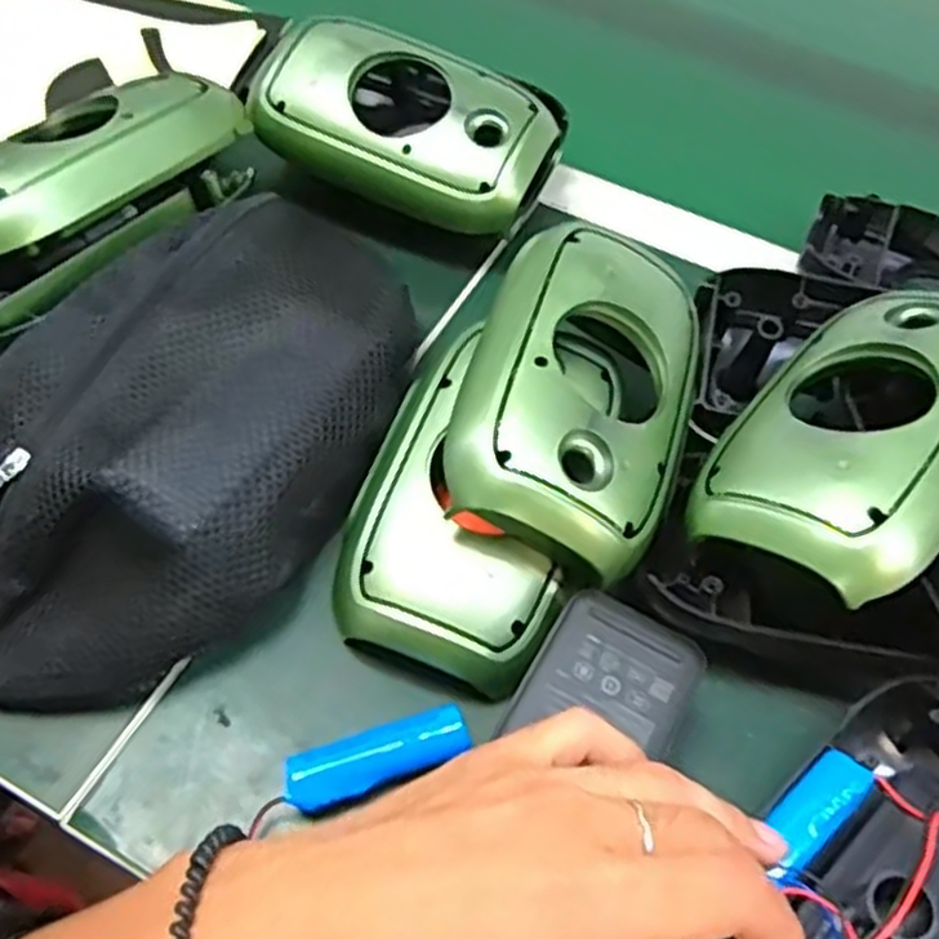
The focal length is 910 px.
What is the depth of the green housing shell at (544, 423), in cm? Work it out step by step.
Edge pixels: (639, 245), (528, 540)
True size ≈ 12.8 cm
Apparent size = √((639 − 528)² + (540 − 245)²) = 315 px
Distance = focal length × true size ÷ apparent size = 910 × 12.8 ÷ 315 = 37.0 cm
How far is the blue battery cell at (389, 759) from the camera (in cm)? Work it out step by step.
Edge pixels: (283, 793), (466, 723)
True size ≈ 7.2 cm
Apparent size = √((466 − 283)² + (793 − 723)²) = 196 px
Distance = focal length × true size ÷ apparent size = 910 × 7.2 ÷ 196 = 33.4 cm
